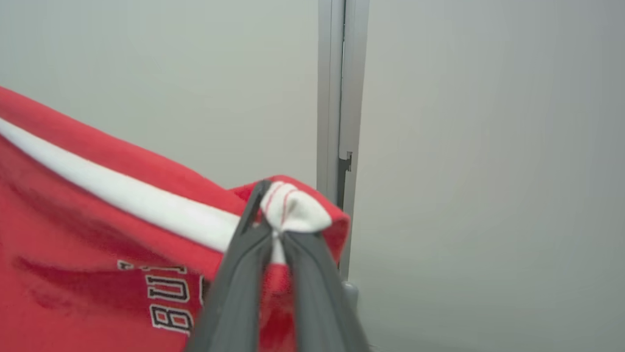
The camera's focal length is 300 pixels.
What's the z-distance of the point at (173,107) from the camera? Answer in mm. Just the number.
556

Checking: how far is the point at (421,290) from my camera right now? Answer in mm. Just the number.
561

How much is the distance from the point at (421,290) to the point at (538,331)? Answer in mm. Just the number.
196

